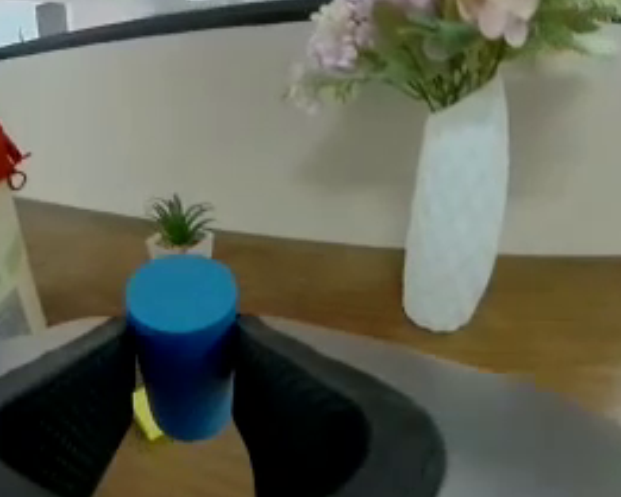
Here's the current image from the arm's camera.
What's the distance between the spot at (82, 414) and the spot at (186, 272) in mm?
Straight line: 51 millimetres.
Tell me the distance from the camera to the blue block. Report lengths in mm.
It's about 103 millimetres away.
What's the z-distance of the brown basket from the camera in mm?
I don't see the brown basket anywhere in the frame.
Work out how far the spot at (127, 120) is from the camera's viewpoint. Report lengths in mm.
407 millimetres.
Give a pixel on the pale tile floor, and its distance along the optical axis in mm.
This photo doesn't show any pale tile floor.
